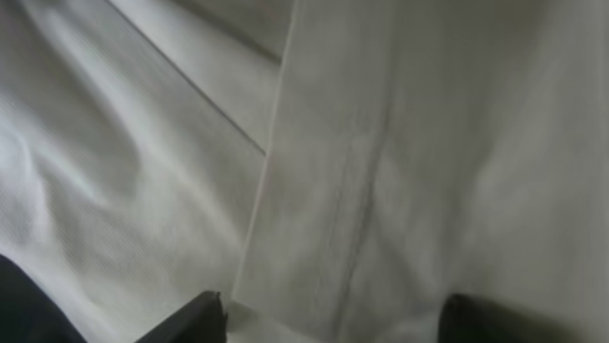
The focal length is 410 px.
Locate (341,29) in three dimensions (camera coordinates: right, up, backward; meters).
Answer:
(0.009, 0.034, -0.097)

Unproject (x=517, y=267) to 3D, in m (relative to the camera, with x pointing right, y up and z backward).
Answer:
(0.056, -0.025, -0.102)

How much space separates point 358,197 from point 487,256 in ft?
0.12

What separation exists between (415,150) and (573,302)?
5.9 centimetres

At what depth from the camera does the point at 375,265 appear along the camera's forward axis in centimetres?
10.4

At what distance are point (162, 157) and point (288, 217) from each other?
0.114 feet

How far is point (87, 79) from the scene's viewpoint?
0.10 meters

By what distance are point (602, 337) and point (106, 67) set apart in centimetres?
14.5

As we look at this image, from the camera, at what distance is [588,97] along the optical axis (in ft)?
0.32

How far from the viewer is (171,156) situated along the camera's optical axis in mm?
103

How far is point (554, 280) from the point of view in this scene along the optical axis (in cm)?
10.2

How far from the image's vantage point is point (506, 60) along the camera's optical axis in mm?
97

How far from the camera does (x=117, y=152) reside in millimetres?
103

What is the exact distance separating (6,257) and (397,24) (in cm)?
11.4

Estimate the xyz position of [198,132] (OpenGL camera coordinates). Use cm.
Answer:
(-2.6, 1.0, -10.2)

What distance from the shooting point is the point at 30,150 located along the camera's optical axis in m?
0.10

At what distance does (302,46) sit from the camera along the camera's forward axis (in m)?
0.10
